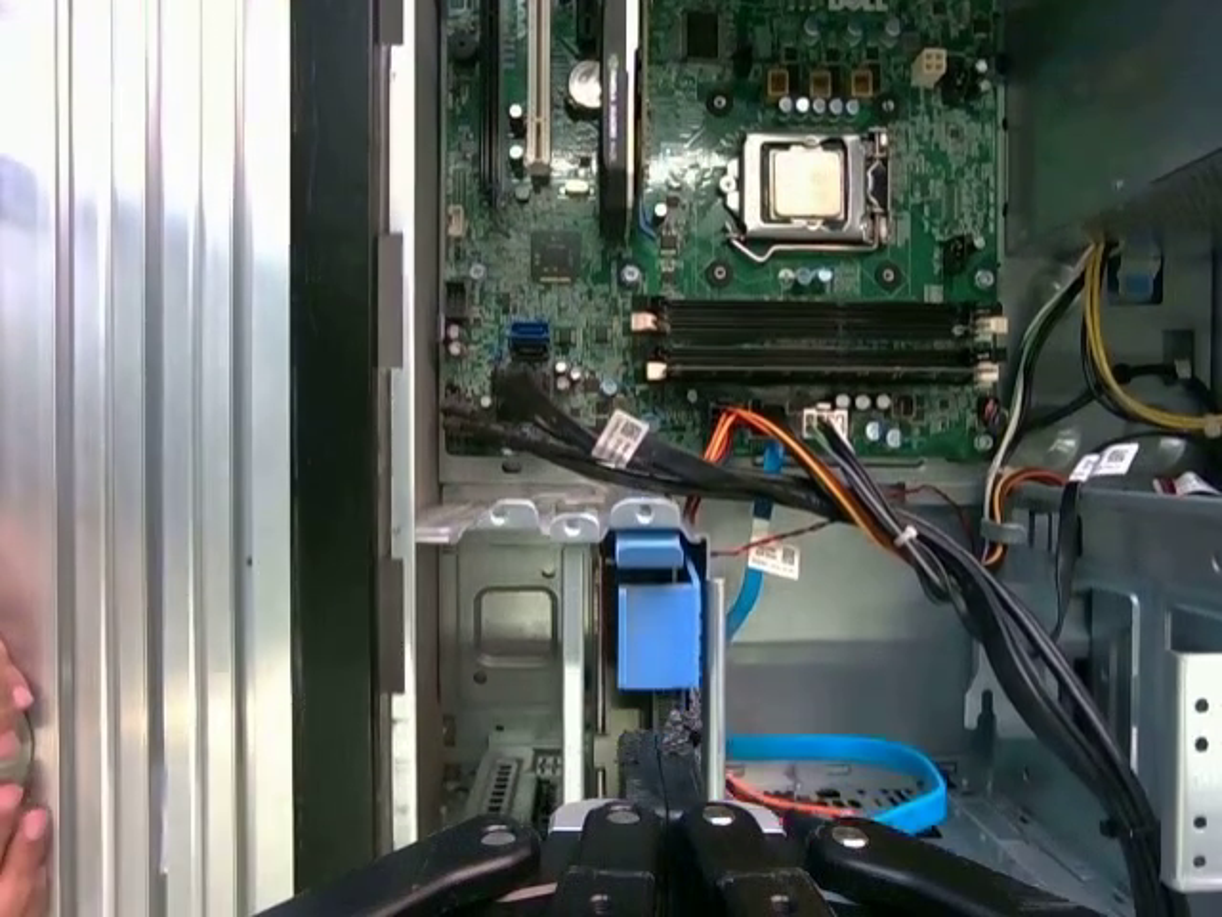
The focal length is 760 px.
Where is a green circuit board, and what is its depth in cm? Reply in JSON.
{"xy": [527, 249], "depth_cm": 32.6}
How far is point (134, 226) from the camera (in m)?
0.340
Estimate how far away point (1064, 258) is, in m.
0.340
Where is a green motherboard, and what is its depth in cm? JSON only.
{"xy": [732, 201], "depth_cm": 32.7}
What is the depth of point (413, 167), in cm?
17.7
